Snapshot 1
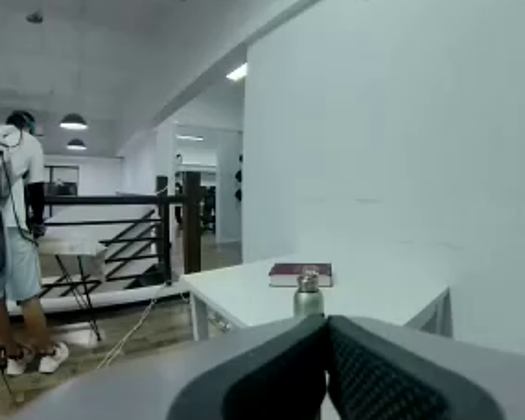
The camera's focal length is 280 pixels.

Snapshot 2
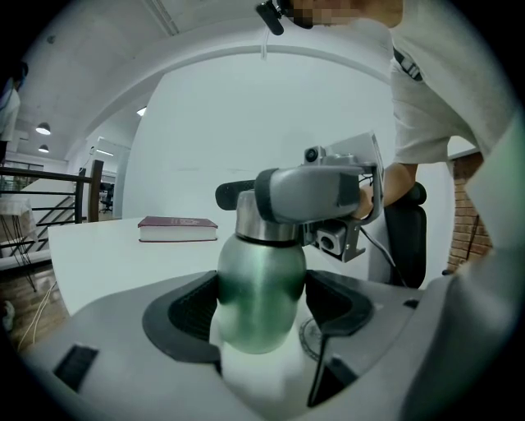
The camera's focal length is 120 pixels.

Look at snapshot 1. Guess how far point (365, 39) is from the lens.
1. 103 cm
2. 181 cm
1.
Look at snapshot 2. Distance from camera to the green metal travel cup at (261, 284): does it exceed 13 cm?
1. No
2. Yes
1.
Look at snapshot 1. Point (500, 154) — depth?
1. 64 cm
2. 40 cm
1.
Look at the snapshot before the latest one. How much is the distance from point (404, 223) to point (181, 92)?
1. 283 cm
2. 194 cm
1.
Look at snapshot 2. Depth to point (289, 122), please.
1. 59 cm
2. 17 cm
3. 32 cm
1.
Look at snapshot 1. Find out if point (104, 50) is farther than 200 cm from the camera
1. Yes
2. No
1.
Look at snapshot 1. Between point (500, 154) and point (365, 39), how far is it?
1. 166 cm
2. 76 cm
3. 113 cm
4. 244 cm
2.
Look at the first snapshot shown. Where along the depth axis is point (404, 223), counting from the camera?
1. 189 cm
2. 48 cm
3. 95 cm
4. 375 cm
3.
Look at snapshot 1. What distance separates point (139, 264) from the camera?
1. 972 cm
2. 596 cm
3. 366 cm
3.
